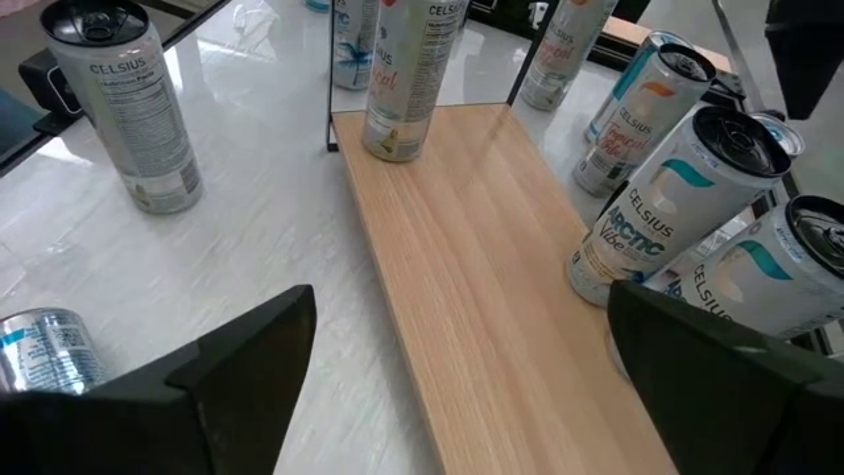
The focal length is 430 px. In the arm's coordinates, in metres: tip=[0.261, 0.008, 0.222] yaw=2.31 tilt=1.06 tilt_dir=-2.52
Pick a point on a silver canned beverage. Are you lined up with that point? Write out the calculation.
Silver canned beverage: at (669, 86)
Where the gripper would land if lowered straight down: below the image
Offset right in the image ≈ 0.223 m
Offset up in the image ≈ 0.281 m
Image right, in the arm's axes = (cos(yaw), sin(yaw)) = (cos(2.31), sin(2.31)) = (-0.674, 0.739)
Image up, in the arm's axes = (-sin(yaw), cos(yaw)) = (-0.739, -0.674)
Move = offset right · image right + offset up · image up = 0.223 · (-0.674, 0.739) + 0.281 · (-0.739, -0.674) = (-0.358, -0.025) m
New position = tip + move = (0.261, 0.008) + (-0.358, -0.025) = (-0.097, -0.017) m
Length of the move = √((-0.358)² + (-0.025)²) = 0.359 m
Lined up (within 0.02 m)? 0.359 ≥ 0.02, so no
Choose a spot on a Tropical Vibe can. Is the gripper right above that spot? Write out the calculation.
Tropical Vibe can: at (769, 281)
Where the gripper would land if lowered straight down: below the image
Offset right in the image ≈ 0.166 m
Offset up in the image ≈ 0.056 m
Image right, in the arm's axes = (cos(yaw), sin(yaw)) = (cos(2.31), sin(2.31)) = (-0.674, 0.739)
Image up, in the arm's axes = (-sin(yaw), cos(yaw)) = (-0.739, -0.674)
Move = offset right · image right + offset up · image up = 0.166 · (-0.674, 0.739) + 0.056 · (-0.739, -0.674) = (-0.153, 0.085) m
New position = tip + move = (0.261, 0.008) + (-0.153, 0.085) = (0.108, 0.093) m
Length of the move = √((-0.153)² + 0.085²) = 0.175 m
Lined up (within 0.02 m)? 0.175 ≥ 0.02, so no
